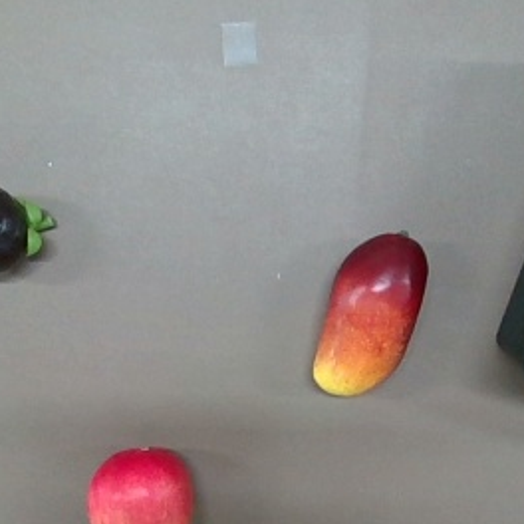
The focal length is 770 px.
Judging from the image, the elongated red fruit at pixel [378, 288] is about 115 millimeters long.
From the lens, the elongated red fruit at pixel [378, 288] is about 521 millimeters away.
In reality, the elongated red fruit at pixel [378, 288] is 62 millimeters wide.
